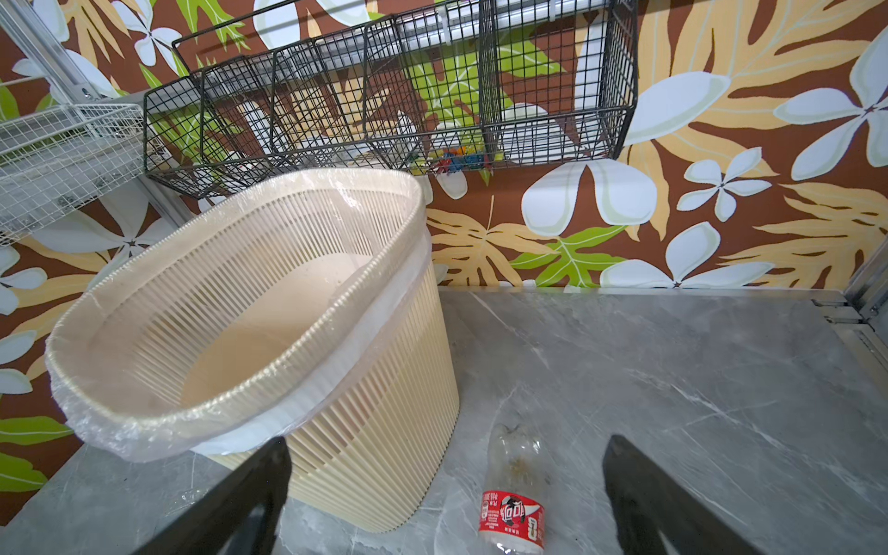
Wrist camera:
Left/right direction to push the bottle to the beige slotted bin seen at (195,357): left.
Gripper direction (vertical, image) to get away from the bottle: up.
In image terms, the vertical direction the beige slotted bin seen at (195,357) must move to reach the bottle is down.
